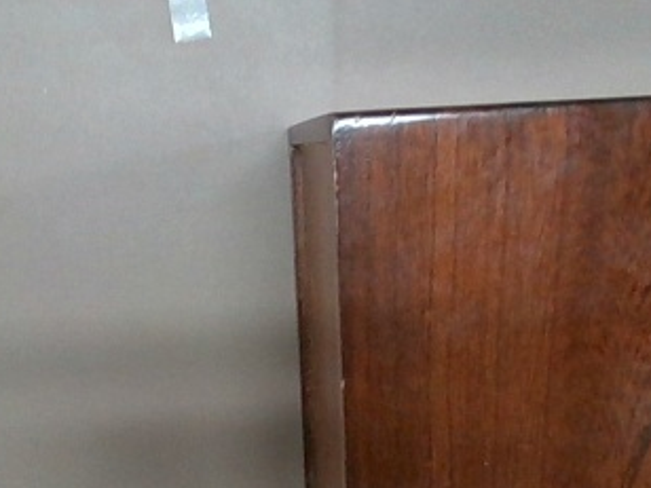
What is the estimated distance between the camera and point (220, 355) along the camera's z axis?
552 millimetres

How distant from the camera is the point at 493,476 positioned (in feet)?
1.185

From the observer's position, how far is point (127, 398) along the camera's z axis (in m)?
0.547

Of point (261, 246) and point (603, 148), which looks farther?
point (261, 246)

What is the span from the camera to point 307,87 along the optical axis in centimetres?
54.1

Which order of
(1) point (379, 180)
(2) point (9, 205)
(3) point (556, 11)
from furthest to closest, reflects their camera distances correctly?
1. (3) point (556, 11)
2. (2) point (9, 205)
3. (1) point (379, 180)

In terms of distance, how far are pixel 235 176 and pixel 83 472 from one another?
231mm

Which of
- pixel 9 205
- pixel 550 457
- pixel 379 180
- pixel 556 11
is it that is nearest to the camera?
pixel 379 180

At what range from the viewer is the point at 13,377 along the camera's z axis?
535mm

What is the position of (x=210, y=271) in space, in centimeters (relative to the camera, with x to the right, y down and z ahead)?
(-7.8, 1.9, 54.6)

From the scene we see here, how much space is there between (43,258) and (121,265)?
0.053 m

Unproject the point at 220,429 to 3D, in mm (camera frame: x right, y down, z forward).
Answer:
(-73, 129, 558)

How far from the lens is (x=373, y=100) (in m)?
0.548

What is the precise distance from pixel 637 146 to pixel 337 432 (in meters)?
0.174

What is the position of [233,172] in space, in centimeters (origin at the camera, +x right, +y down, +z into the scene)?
(-6.2, -4.7, 54.1)

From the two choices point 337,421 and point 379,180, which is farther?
point 337,421

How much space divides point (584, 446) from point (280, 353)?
239 mm

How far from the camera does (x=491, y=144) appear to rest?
345mm

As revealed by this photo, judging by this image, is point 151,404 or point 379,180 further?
point 151,404

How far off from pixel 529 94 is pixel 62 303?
0.339 m

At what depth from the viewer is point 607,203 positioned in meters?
0.355

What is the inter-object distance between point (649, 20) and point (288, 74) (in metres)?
0.237

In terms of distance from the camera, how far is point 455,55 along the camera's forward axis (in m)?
0.552
